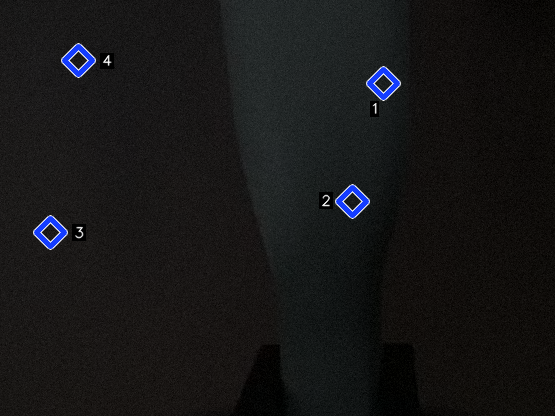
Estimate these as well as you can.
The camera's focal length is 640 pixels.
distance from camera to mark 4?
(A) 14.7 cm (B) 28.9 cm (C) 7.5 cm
B
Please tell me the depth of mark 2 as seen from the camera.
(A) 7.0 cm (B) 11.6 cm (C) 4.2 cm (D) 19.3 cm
B
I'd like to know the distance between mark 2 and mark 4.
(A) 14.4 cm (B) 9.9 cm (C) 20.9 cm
C
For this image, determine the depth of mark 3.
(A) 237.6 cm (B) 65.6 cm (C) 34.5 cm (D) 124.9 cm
C
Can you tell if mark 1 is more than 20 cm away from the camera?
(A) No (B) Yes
A
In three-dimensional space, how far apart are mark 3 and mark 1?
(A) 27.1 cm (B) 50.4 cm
A
